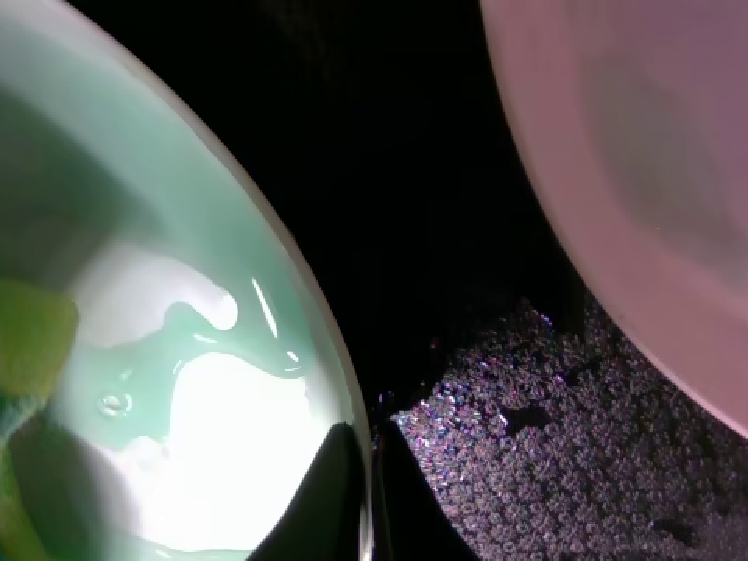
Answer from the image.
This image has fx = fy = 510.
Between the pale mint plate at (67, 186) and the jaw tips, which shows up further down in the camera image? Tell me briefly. The jaw tips are further down in the camera image.
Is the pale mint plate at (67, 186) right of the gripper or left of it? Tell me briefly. That's left.
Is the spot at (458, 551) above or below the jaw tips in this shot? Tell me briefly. The spot at (458, 551) appears below the jaw tips in the shot.
